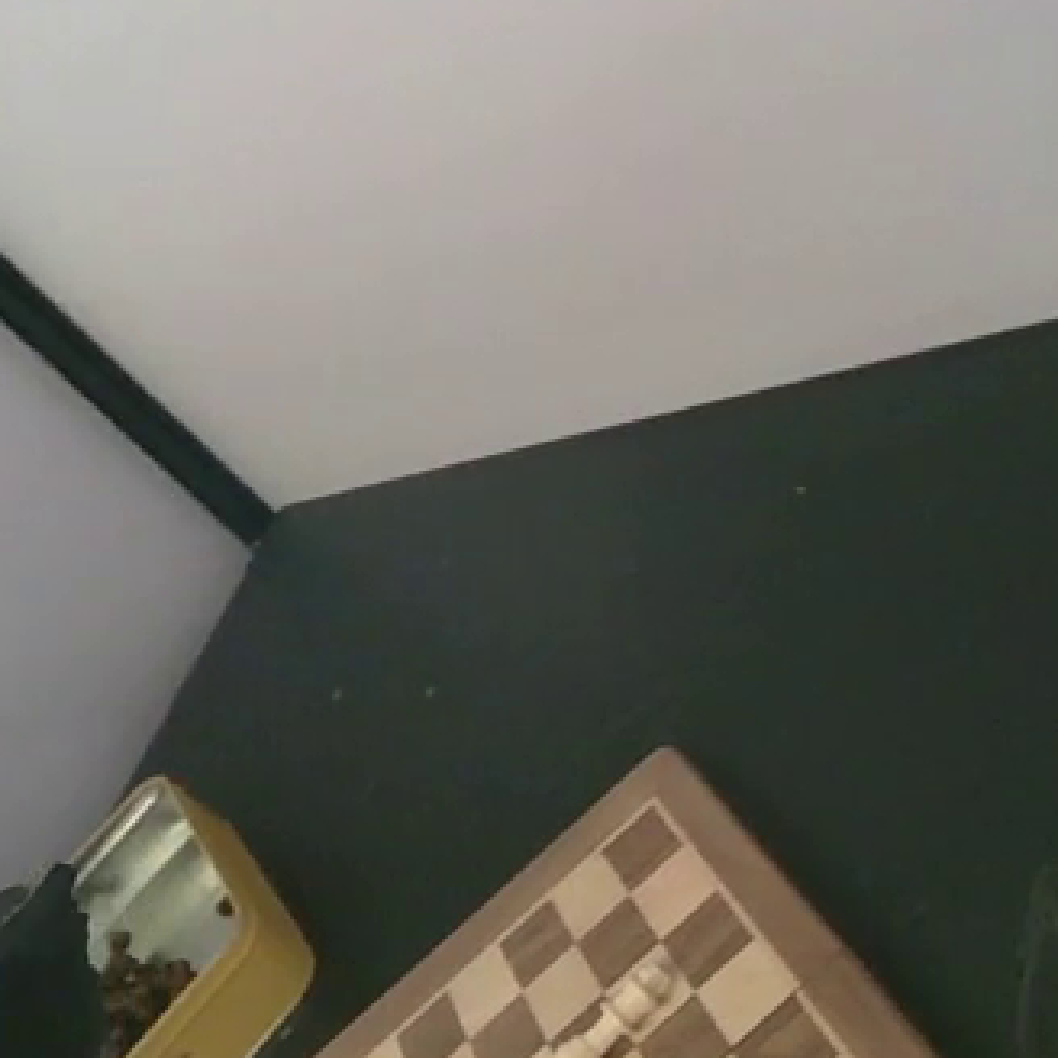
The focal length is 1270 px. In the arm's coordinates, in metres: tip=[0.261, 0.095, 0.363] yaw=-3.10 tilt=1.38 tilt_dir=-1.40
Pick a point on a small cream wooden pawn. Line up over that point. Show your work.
Small cream wooden pawn: at (633, 1001)
Spot straight below the gripper: below the picture
Gap right in the picture ≈ -0.177 m
Gap up in the picture ≈ 0.201 m
Picture right, in the arm's axes = (cos(yaw), sin(yaw)) = (cos(-3.10), sin(-3.10)) = (-0.999, -0.042)
Picture up, in the arm's axes = (-sin(yaw), cos(yaw)) = (0.042, -0.999)
Move = gap right · picture right + gap up · picture up = -0.177 · (-0.999, -0.042) + 0.201 · (0.042, -0.999) = (0.185, -0.193) m
Target = tip + move = (0.261, 0.095) + (0.185, -0.193) = (0.446, -0.098) m
Length of the move = √(0.185² + (-0.193)²) = 0.267 m
Lined up to begin with (within 0.02 m)? 0.267 ≥ 0.02, so no
